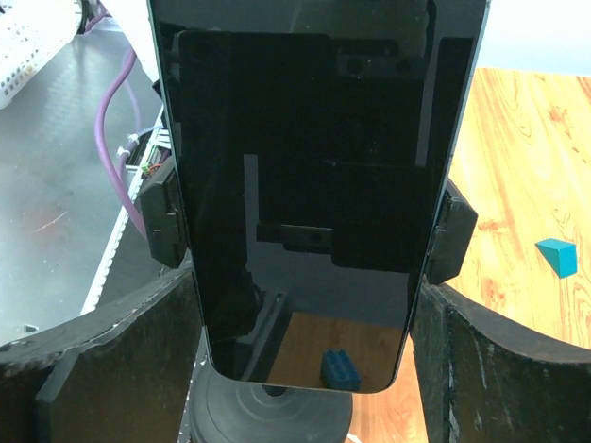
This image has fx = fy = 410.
To be placed on the round-based stand at (247,420), does the phone have to go down or up in the frame?
Down

i need to know: does the phone go farther from the camera or closer to the camera when it's moved to the round-based stand at (247,420)?
Farther

In the frame, are the jaws right or left of the round-based stand at (247,420)?
Right

